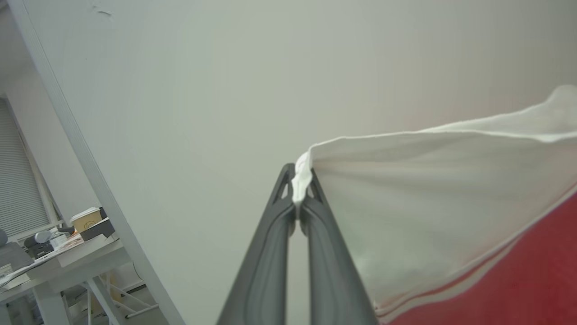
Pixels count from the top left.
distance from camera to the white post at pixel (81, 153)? 308 millimeters.
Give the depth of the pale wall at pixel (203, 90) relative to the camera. 298 millimeters.
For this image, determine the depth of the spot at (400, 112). 265 millimeters.
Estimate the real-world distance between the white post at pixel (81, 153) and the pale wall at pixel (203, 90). 203 millimeters.
